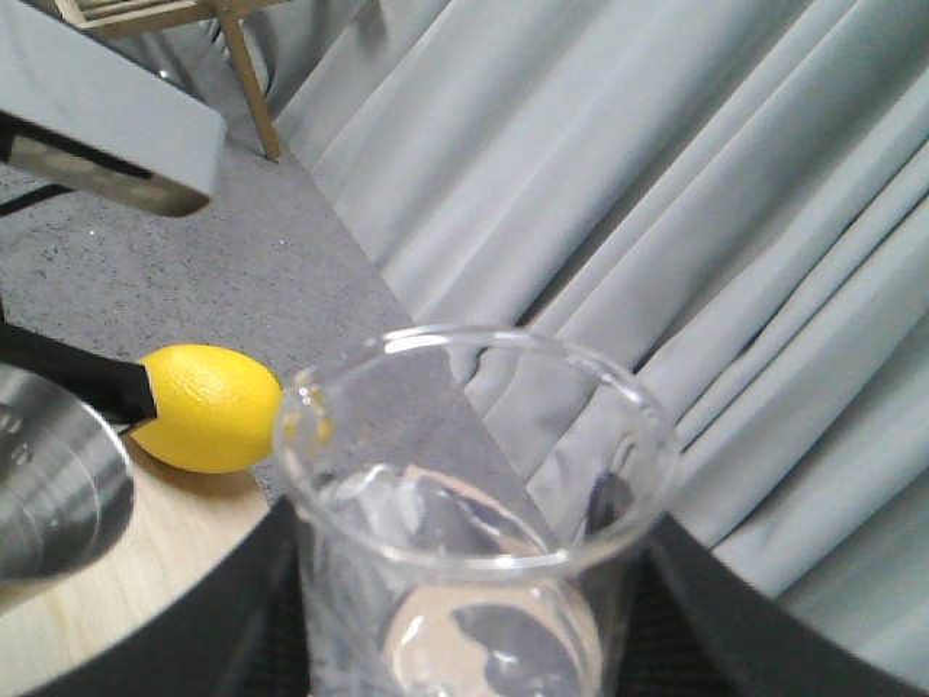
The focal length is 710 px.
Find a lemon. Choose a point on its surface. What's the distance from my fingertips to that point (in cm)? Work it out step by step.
Where the fingertips would meet: at (474, 525), depth ≈ 11.7 cm
Lemon: at (218, 398), depth ≈ 35.9 cm
Forward = object depth - fingertip depth = 35.9 - 11.7 = 24.2 cm
Right of the fingertips ≈ -12.7 cm
Down from the fingertips ≈ 0.1 cm
Total distance = sqrt(forward^2 + right^2 + down^2) = sqrt(24.2^2 + (-12.7)^2 + 0.1^2) = 27.3 cm
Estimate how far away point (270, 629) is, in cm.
7.8
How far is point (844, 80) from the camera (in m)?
0.569
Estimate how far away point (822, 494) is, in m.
0.543
